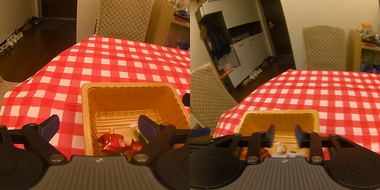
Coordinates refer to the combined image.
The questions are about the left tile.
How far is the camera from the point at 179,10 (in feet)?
2.898

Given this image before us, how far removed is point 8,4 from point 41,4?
107.8 cm

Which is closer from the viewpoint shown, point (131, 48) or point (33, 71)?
point (131, 48)

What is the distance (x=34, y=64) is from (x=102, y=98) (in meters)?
1.561

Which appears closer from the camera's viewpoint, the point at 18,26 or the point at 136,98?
the point at 136,98

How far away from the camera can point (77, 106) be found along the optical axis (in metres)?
0.323

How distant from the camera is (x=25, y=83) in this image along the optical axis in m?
0.376

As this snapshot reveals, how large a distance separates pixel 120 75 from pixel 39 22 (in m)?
2.842

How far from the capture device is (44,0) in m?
2.409

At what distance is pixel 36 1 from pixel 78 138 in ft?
10.054

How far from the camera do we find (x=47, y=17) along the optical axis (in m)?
2.699

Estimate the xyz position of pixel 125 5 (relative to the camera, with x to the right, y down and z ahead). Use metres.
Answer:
(0.233, -0.685, 0.928)

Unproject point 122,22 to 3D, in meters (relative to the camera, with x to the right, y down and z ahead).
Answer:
(0.215, -0.575, 1.024)

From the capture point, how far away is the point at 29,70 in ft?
5.020

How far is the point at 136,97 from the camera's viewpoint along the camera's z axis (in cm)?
30.8

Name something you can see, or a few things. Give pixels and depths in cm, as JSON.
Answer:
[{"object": "yellow tray", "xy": [134, 95], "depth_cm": 30.3}]

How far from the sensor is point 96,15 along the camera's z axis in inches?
47.65

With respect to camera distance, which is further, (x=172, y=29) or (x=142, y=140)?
(x=172, y=29)
